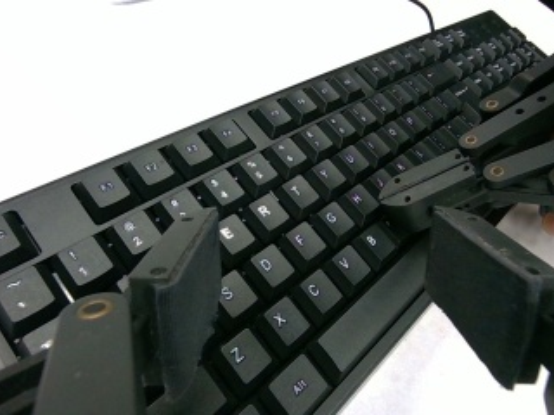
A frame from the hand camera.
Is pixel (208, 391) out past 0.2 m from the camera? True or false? false
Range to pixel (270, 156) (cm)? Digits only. 17.2
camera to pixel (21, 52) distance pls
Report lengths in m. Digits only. 0.187
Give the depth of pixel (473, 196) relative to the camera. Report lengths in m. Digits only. 0.158
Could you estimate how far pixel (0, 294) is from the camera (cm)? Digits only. 11.3
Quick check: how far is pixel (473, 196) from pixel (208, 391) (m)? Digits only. 0.130
